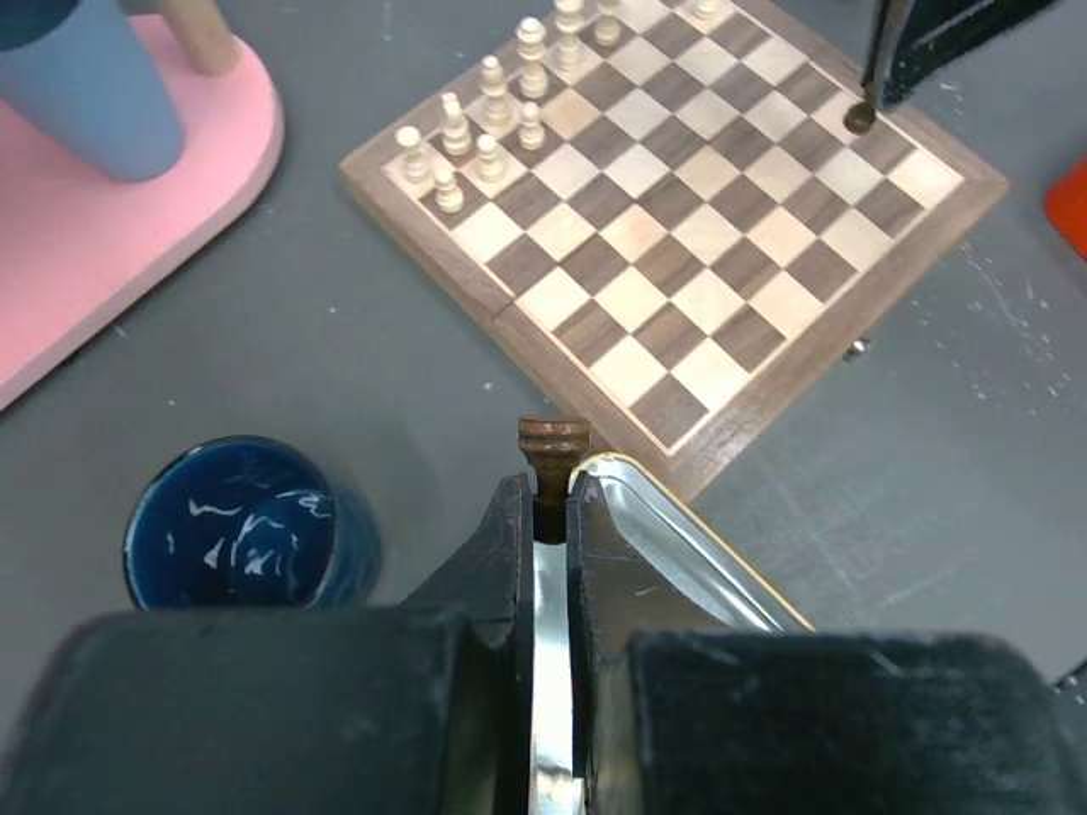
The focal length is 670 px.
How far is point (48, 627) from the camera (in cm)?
34.1
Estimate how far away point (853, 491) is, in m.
0.36
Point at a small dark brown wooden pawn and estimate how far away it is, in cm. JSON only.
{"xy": [552, 445], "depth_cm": 13.9}
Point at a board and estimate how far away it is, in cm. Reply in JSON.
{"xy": [700, 238], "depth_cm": 37.9}
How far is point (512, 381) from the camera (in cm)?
38.1
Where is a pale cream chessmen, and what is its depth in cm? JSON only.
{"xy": [454, 123], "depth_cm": 37.5}
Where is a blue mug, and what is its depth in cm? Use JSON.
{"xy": [240, 525], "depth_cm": 32.9}
